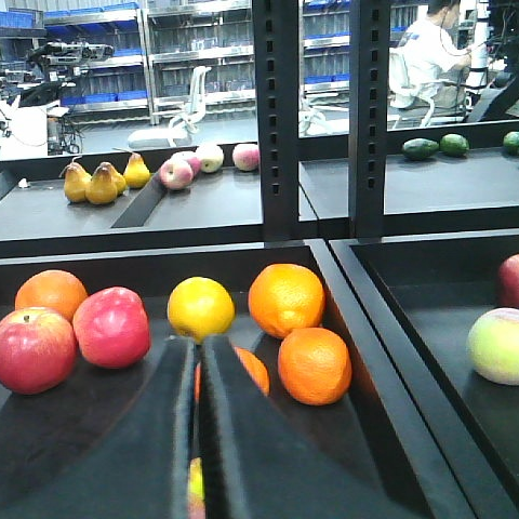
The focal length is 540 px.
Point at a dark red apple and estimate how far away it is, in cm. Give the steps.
Position in the image: (31, 345)
Endpoints: (18, 309), (45, 389)
Size in pixels = sqrt((45 - 18)^2 + (389 - 309)^2) = 84 px
Physical size: about 9.5 cm
Depth = focal length * physical size / size in pixels = 540 * 9.5 / 84 = 61.1 cm
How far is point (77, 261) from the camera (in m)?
0.801
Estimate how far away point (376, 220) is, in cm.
78.1
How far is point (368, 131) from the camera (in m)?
0.744
